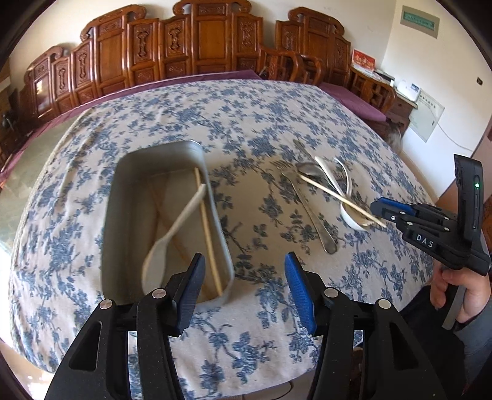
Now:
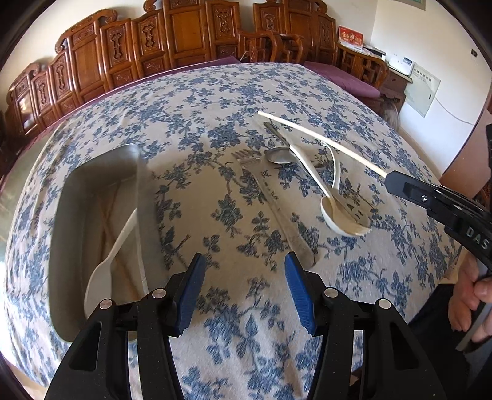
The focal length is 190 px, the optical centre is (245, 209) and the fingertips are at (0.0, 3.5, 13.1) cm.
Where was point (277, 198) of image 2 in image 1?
[308, 201]
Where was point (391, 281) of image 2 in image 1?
[390, 270]
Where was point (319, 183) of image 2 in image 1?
[339, 193]
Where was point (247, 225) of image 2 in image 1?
[286, 219]
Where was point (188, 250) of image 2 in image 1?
[241, 234]
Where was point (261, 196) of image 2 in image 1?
[296, 198]
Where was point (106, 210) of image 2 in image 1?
[158, 195]
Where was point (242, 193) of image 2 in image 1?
[281, 194]
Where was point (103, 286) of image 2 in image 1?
[159, 262]
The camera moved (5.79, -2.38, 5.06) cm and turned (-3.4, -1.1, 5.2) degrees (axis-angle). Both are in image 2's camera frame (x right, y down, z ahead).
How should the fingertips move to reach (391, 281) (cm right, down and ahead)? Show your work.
Match in image 1: (390, 270)
Lens distortion: too large to triangulate
Depth ≈ 15.6 cm
Right of the camera ≈ 16.5 cm
Down from the camera ≈ 8.2 cm
From the fingertips = (right, down, depth) - fingertips = (16.5, 8.2, 15.6) - (0.0, 3.5, 13.1) = (16.5, 4.7, 2.5) cm
Between the fingers? no
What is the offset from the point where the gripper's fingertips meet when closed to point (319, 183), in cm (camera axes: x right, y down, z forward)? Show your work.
Match in image 1: (339, 193)
Lens distortion: too large to triangulate
Depth ≈ 20.4 cm
Right of the camera ≈ 8.5 cm
Down from the camera ≈ -2.9 cm
From the fingertips = (right, down, depth) - fingertips = (8.5, -2.9, 20.4) - (0.0, 3.5, 13.1) = (8.5, -6.4, 7.3) cm
Between the fingers? no
